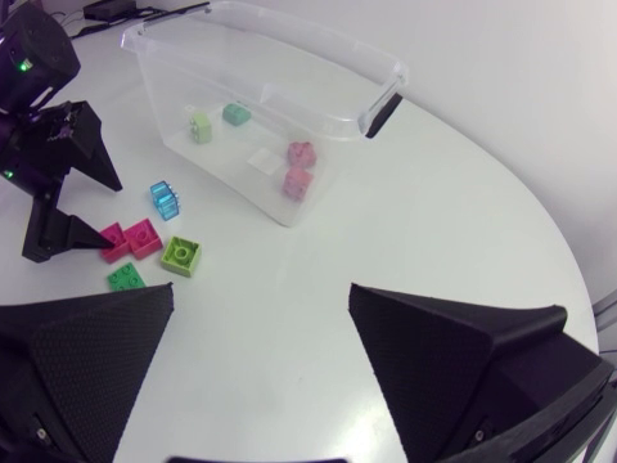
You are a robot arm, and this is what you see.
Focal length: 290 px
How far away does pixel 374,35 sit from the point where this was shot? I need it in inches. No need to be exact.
21 in

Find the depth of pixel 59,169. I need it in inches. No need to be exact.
6 in

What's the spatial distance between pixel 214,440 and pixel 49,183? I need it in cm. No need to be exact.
27 cm

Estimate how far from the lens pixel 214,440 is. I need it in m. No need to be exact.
0.20 m

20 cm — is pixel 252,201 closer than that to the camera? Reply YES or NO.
NO

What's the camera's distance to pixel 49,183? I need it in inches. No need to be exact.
7 in

